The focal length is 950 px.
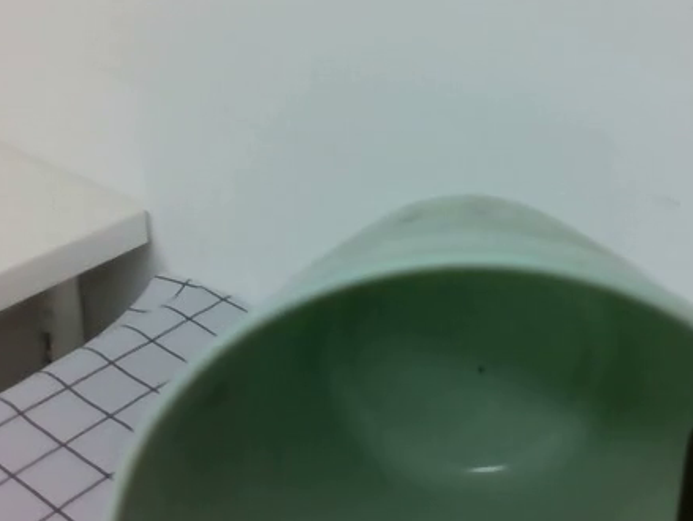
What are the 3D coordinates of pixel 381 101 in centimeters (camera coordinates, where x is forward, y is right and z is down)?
(61.9, 2.3, -10.4)

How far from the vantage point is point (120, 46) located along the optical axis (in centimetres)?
75.8

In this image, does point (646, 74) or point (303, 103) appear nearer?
point (646, 74)

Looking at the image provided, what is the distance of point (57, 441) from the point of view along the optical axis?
0.679m

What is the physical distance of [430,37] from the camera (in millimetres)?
572

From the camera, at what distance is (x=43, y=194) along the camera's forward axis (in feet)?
2.932

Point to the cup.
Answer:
(436, 441)

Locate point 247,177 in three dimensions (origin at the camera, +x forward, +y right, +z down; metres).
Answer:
(0.741, -0.077, -0.065)

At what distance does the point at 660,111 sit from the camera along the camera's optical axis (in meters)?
0.503

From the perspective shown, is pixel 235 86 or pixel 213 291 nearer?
pixel 235 86

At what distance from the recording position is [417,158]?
62.4cm

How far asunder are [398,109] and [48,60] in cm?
36.5

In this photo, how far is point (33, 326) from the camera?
0.868 metres

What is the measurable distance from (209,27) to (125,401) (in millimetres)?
281

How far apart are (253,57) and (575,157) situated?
248 mm

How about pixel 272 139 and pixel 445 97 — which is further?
pixel 272 139

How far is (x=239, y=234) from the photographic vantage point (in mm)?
782

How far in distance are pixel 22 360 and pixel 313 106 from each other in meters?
0.391
